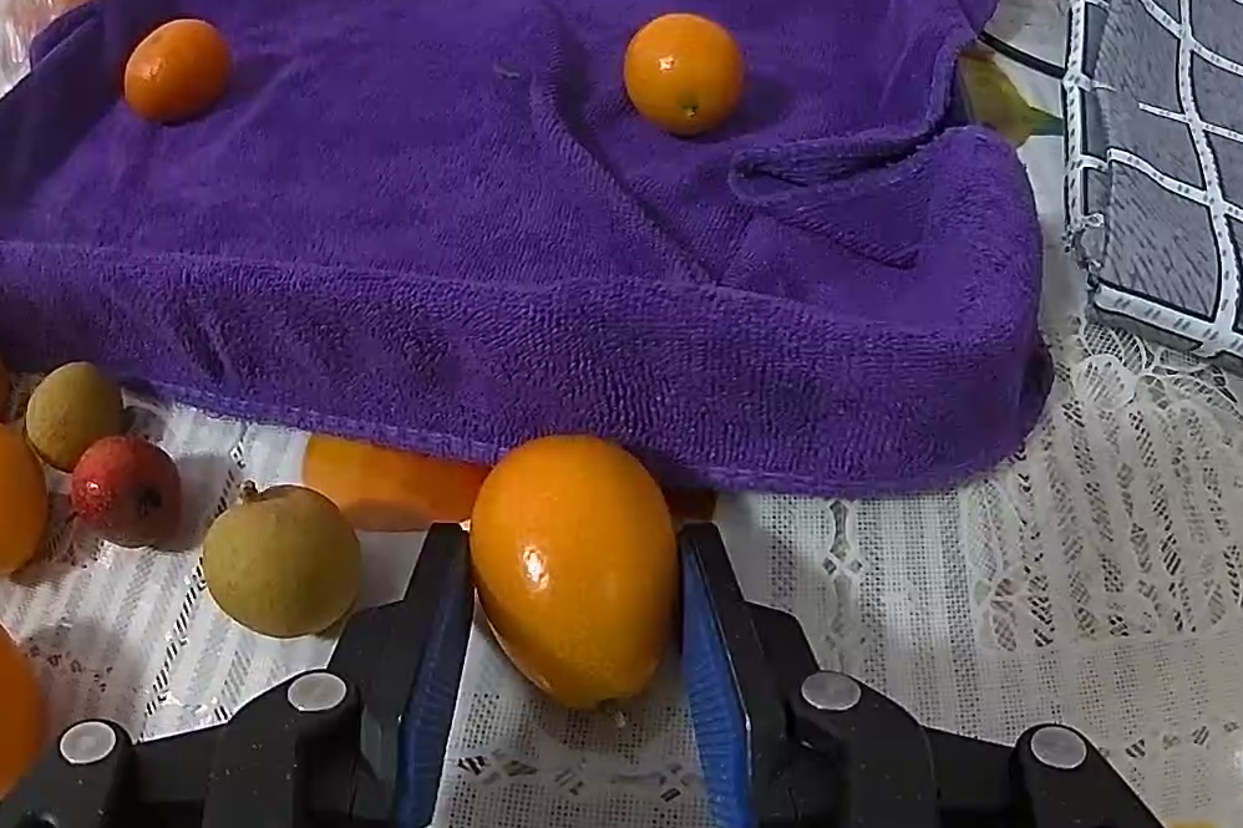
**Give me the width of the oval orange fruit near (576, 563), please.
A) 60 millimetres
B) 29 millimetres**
B

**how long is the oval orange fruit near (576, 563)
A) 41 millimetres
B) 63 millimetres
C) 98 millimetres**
A

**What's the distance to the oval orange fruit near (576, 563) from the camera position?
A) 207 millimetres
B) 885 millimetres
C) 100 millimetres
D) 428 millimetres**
C

